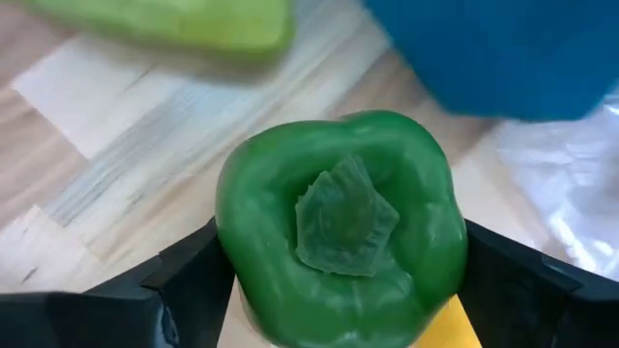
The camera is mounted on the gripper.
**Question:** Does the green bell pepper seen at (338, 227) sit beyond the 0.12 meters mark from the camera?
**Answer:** No

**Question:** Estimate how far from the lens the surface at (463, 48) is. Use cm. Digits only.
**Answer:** 13.3

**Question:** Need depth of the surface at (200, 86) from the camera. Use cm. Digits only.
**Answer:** 15.4

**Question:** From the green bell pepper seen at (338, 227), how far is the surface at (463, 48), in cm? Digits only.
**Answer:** 10.4

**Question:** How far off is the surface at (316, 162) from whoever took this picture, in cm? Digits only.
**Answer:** 7.9

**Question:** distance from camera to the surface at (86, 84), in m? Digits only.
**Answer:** 0.141

